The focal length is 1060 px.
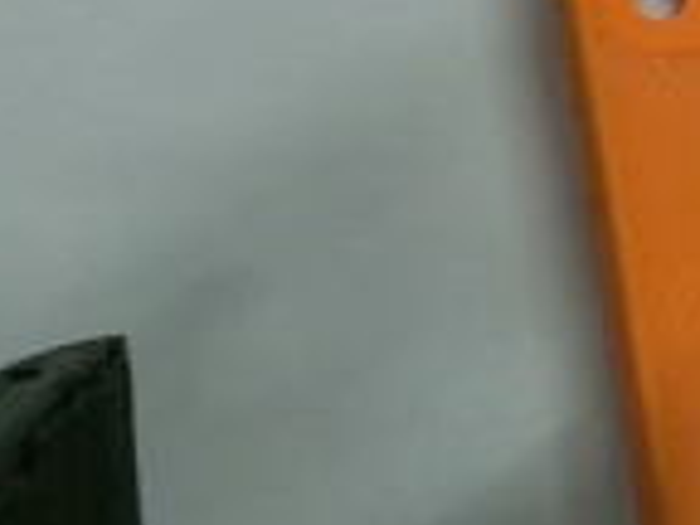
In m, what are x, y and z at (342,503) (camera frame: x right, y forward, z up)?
(-0.001, 0.136, -0.032)

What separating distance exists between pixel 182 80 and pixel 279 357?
45mm

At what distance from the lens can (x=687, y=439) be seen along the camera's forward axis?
13.4cm

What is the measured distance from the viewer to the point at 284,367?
0.14 meters

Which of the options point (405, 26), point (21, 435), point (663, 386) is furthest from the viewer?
point (405, 26)

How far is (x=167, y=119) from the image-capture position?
158mm

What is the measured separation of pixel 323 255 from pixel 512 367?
1.21 inches

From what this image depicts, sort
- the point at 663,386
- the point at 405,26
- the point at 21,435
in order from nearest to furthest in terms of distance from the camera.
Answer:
1. the point at 21,435
2. the point at 663,386
3. the point at 405,26

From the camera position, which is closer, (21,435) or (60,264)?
(21,435)

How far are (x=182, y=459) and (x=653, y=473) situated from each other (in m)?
0.06

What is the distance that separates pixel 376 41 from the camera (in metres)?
0.16

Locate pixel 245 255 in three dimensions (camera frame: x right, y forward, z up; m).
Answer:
(-0.014, 0.149, 0.001)

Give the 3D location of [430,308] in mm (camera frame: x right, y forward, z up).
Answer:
(11, 145, -7)

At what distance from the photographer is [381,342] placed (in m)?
0.14

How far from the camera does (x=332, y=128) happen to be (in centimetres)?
15.5

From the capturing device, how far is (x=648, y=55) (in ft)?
0.50

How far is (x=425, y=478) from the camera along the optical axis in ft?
0.45

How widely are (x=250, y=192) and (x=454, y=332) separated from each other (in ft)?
0.12

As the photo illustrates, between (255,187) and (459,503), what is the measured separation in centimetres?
5.3

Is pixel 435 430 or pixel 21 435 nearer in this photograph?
pixel 21 435

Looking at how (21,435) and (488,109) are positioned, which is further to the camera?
(488,109)

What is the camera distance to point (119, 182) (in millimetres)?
155
